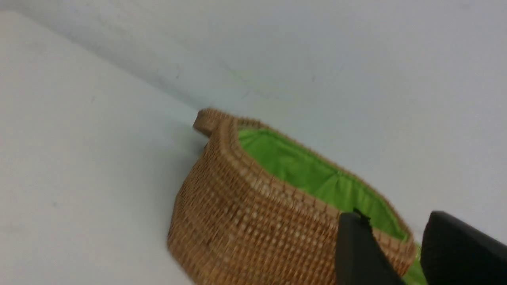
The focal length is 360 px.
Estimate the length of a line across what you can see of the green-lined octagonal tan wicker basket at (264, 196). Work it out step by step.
Physical span ≈ 27.1 cm
Opposite edges: (180, 190), (415, 247)
Span in the image = √((415 − 180)² + (247 − 190)²) = 242 px
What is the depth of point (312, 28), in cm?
67.9
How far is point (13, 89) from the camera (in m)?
0.450
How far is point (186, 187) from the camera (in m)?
0.399
